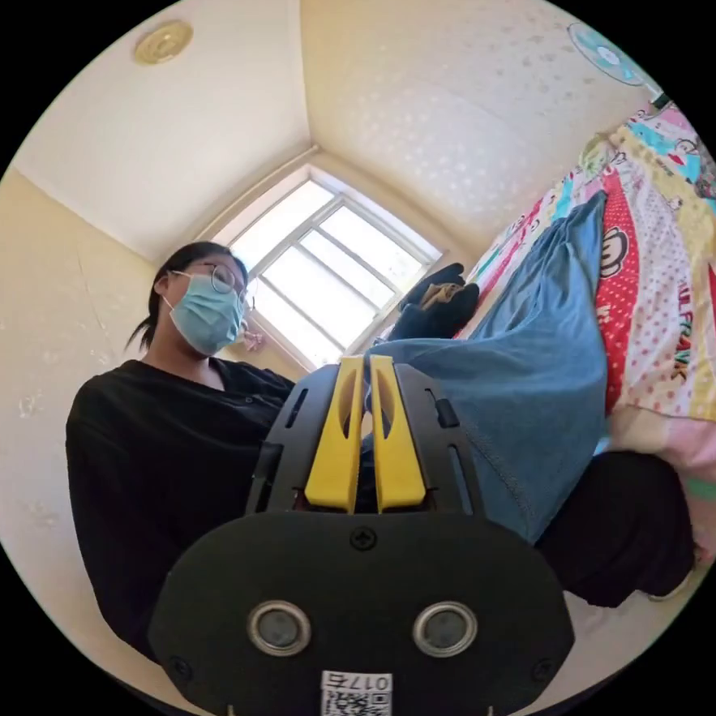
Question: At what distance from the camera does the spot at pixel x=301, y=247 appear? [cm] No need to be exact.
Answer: 210

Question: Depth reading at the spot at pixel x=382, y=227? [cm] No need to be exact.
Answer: 215

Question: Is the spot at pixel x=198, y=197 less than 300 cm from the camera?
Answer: Yes

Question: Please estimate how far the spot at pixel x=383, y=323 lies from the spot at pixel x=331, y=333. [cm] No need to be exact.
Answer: 47

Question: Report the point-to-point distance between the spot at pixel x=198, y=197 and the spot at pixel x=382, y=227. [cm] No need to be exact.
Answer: 191

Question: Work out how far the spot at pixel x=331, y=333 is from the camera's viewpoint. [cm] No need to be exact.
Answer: 200

